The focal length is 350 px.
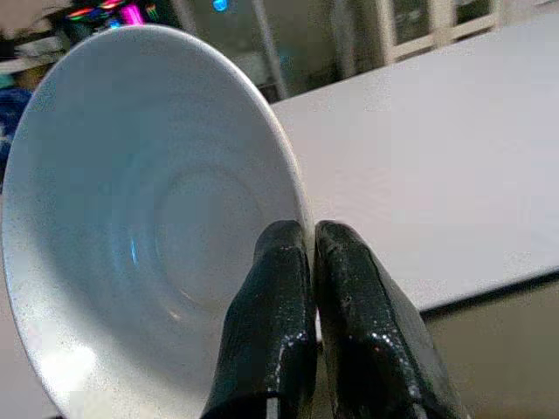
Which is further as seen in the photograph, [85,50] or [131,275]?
[131,275]

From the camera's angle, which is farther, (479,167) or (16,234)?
(479,167)

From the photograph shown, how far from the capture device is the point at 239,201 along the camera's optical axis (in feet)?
0.45

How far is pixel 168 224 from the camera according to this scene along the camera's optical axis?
0.16 m

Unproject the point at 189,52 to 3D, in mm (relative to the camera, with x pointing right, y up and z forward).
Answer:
(-26, 43, 99)

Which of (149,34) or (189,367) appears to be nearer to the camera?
(149,34)

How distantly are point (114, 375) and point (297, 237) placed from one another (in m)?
0.12

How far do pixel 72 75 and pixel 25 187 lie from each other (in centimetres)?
5.7

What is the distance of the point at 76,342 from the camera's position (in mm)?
157

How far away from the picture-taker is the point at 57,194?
0.506 feet

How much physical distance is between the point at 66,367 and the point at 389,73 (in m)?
0.80

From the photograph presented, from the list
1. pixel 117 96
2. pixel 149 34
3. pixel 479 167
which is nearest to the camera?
pixel 149 34

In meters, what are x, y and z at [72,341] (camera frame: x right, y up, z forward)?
(-0.092, -0.060, 0.156)

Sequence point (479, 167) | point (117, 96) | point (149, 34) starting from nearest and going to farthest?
point (149, 34)
point (117, 96)
point (479, 167)

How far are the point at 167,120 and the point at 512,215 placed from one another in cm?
25.4

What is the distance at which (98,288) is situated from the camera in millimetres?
164

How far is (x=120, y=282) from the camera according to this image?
0.16m

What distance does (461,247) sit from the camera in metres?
0.26

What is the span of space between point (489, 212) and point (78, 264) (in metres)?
0.28

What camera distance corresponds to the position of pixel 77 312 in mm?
161

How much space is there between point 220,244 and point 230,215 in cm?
1.4

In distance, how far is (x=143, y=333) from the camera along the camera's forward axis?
15.9cm

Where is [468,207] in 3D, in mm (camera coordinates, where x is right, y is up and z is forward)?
(153, -1, 291)
